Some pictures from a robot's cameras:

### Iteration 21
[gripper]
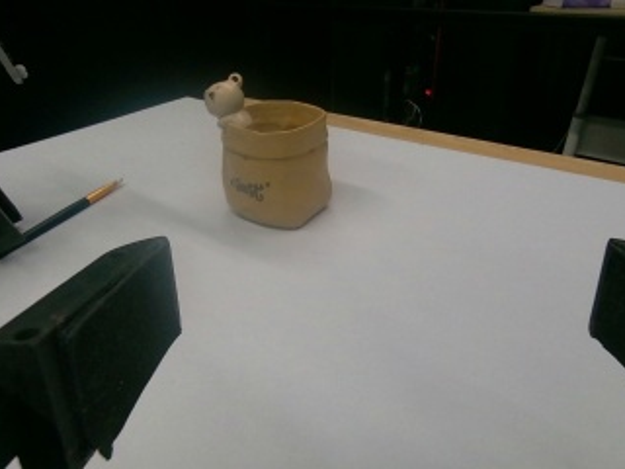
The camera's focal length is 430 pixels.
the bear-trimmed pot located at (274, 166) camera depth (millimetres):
293
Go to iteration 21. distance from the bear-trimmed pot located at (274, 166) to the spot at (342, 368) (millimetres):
146
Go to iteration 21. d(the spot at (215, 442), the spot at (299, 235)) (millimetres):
163

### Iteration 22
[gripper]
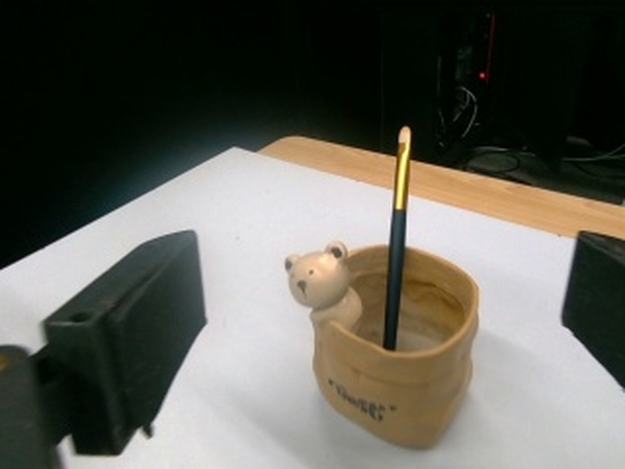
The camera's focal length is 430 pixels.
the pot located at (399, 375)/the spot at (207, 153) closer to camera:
pot located at (399, 375)
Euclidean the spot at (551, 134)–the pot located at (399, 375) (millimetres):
1607
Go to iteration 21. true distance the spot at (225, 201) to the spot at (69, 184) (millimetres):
164
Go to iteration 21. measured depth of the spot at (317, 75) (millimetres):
1500
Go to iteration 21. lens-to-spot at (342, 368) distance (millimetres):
208
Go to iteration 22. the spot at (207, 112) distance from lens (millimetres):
1282
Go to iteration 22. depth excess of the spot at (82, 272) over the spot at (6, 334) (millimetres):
52
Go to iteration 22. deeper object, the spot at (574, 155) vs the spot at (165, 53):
spot at (574, 155)
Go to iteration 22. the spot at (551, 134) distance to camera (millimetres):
1479
